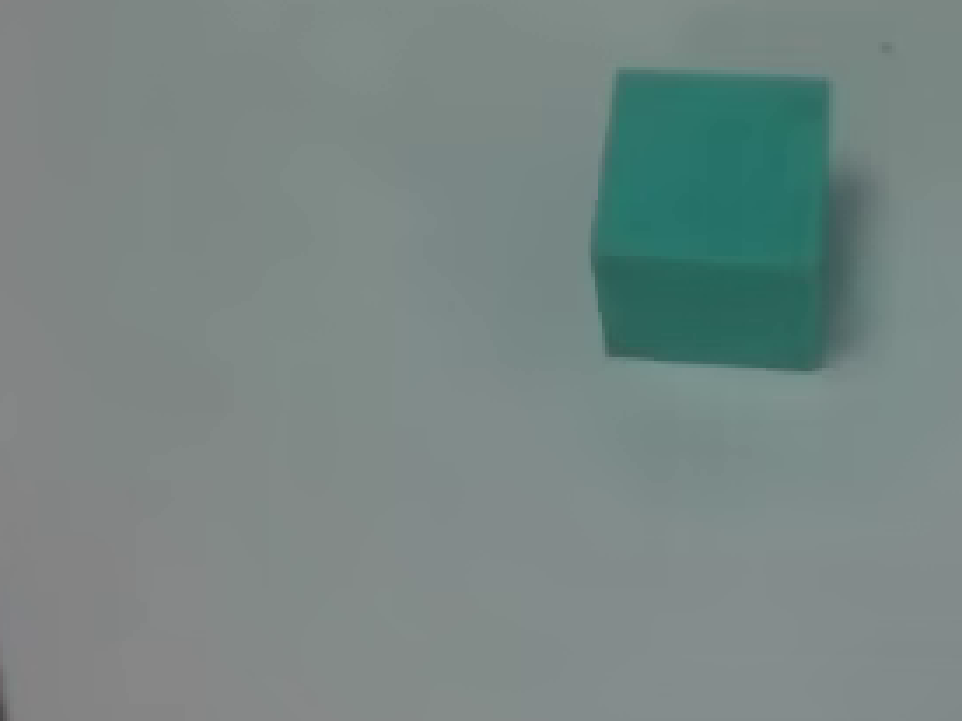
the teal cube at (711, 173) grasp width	4.1 cm
